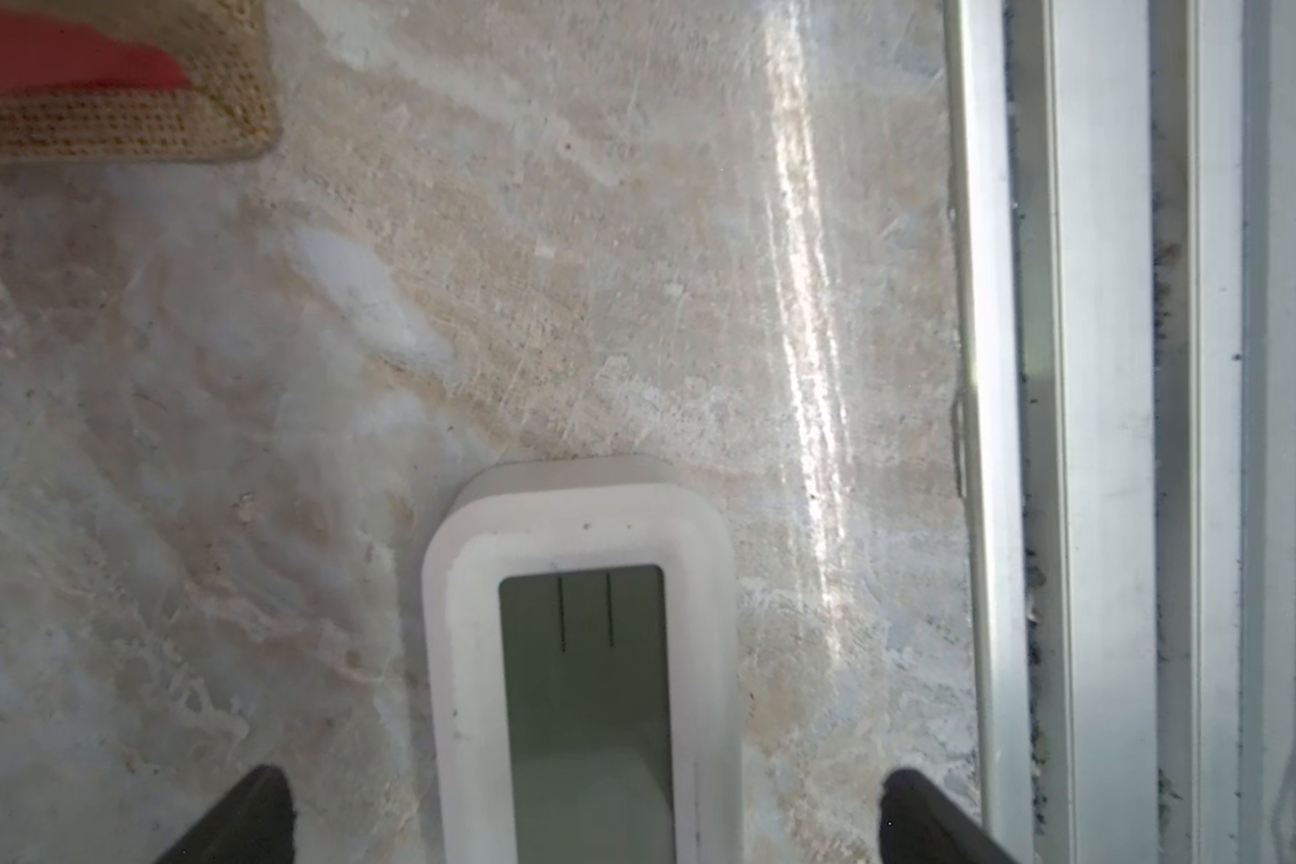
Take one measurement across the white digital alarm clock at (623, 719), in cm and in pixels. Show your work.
Real span ≈ 5.2 cm
Edges: (435, 736), (738, 710)
Span in pixels = √((738 - 435)² + (736 - 710)²) = 304 px
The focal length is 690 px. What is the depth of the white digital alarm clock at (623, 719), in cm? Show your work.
Distance = focal length · real span / span in pixels = 690 · 5.2 / 304 = 11.8 cm
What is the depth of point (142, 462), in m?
0.14
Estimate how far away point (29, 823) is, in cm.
15.0
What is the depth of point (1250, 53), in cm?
13.6
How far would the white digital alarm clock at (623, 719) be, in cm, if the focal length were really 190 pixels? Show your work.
Distance = focal length · real span / span in pixels = 190 · 5.2 / 304 = 3.2 cm
